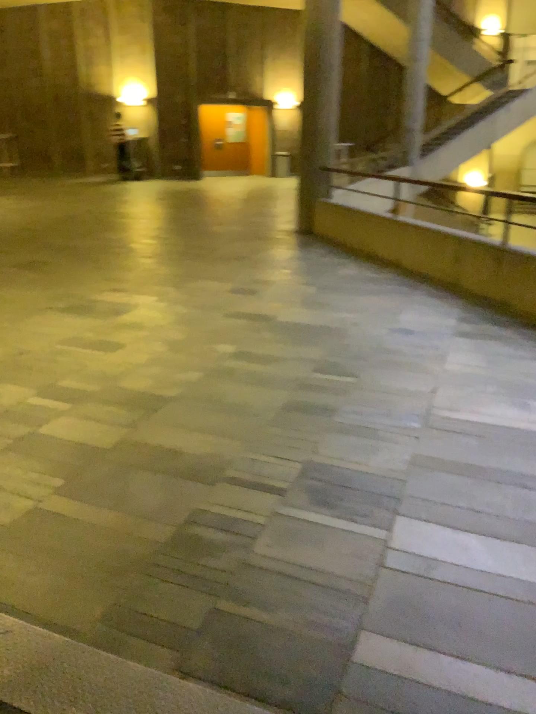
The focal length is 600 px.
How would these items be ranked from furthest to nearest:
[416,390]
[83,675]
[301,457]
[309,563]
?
[416,390], [301,457], [309,563], [83,675]

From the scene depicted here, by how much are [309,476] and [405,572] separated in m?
0.66

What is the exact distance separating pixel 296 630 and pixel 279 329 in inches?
109

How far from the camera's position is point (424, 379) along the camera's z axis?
3.59m

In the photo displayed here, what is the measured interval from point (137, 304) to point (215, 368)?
1.46m

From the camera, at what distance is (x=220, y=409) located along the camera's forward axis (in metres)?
3.17

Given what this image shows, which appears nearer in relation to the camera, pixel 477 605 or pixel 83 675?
pixel 83 675

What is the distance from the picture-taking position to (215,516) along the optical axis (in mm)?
2324

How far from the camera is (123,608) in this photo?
187cm

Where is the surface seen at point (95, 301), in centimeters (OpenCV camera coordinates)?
(-141, -39, 491)

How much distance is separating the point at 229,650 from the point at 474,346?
118 inches

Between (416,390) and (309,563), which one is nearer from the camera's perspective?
(309,563)

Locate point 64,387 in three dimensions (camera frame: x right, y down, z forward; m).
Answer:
(-1.15, 0.22, 3.41)

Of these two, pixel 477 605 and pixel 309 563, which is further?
pixel 309 563

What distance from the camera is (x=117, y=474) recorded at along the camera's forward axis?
258 centimetres

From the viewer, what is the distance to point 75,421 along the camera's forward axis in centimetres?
303

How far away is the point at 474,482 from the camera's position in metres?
2.56

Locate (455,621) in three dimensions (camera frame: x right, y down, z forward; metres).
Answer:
(0.58, 0.84, 1.84)

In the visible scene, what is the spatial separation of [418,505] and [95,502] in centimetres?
130

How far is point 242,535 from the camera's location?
7.28ft

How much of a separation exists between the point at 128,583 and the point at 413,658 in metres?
0.92

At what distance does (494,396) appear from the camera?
11.1 feet

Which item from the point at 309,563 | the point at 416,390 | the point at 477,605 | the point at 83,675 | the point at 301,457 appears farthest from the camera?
the point at 416,390
